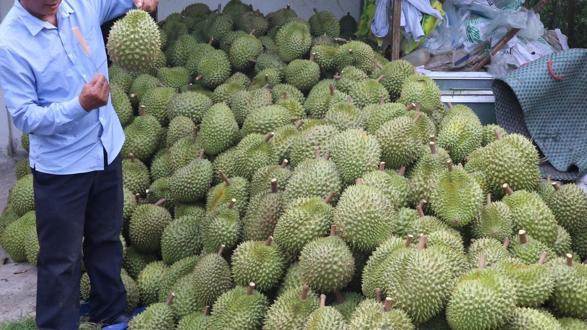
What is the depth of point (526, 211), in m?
3.057
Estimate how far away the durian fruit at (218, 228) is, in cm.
334.4
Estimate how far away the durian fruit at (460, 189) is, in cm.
301.2
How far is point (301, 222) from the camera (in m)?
2.945
